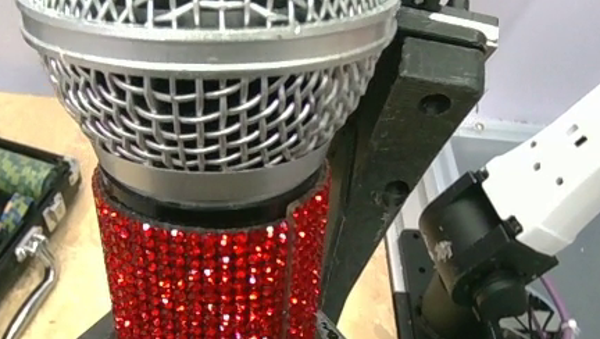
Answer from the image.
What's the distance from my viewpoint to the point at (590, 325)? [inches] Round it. 21 inches
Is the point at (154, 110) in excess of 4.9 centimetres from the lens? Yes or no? yes
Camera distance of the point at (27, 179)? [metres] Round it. 0.52 metres
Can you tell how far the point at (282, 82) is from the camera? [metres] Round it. 0.07 metres
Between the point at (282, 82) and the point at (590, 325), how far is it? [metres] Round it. 0.56 metres
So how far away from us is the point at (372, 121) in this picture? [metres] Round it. 0.16 metres
